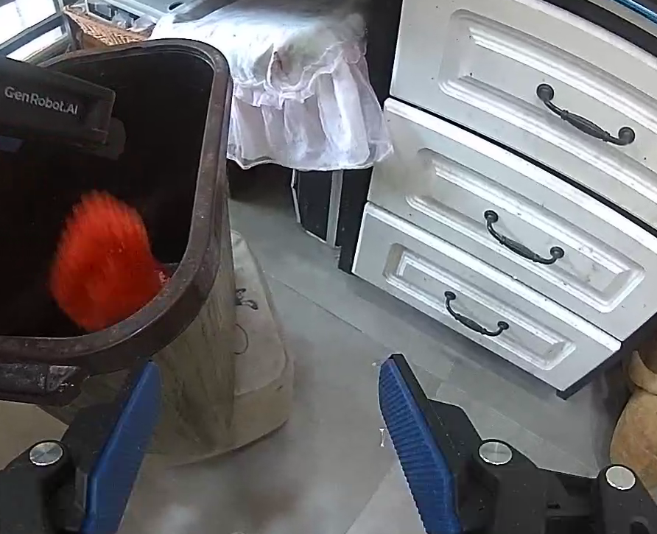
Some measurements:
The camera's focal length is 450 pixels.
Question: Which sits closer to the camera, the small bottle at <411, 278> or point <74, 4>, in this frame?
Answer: I don't see a small bottle.

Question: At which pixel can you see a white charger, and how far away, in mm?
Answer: I can't answer that: there isn't a white charger in the photo.

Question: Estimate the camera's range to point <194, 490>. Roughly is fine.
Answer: 610 millimeters

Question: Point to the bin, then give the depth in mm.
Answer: <198, 264>, 208 millimeters

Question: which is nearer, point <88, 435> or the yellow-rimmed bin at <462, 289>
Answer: I don't see the yellow-rimmed bin anywhere in the frame.

